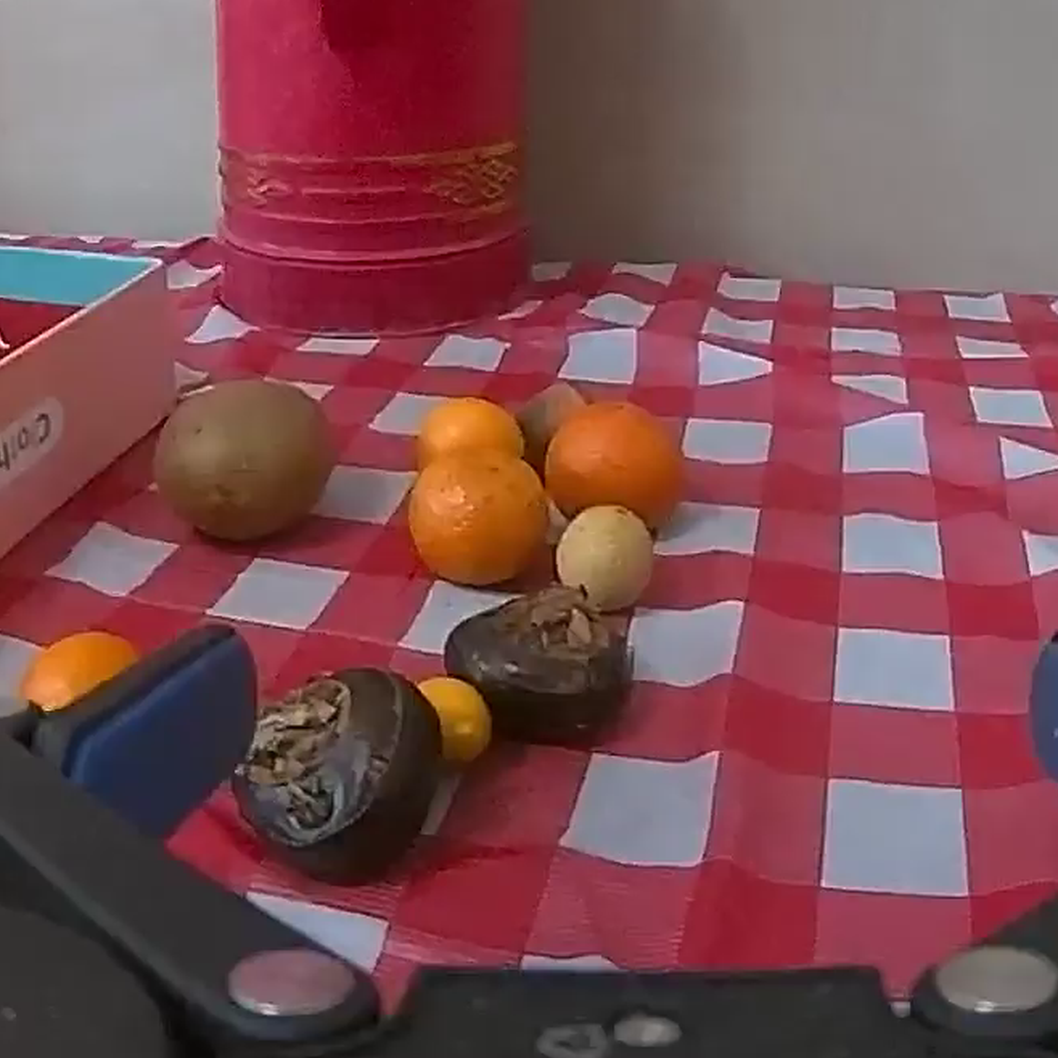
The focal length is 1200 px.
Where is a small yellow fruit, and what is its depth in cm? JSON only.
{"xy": [602, 553], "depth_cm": 30.6}
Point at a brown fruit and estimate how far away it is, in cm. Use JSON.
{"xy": [245, 459], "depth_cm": 32.6}
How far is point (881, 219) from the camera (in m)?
0.61
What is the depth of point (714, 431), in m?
0.42
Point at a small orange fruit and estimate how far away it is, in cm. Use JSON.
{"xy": [468, 422], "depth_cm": 36.3}
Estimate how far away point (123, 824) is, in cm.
6.9
